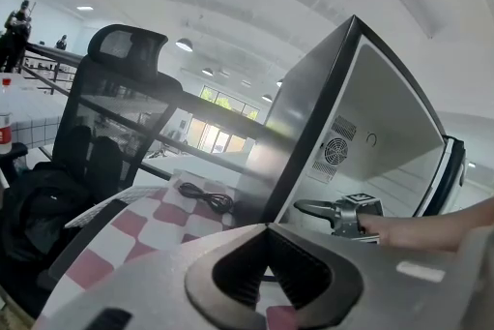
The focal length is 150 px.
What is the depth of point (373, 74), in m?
0.194
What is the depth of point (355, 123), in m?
0.403
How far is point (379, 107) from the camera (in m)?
0.282
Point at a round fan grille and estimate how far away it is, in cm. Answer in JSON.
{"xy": [334, 152], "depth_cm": 41.6}
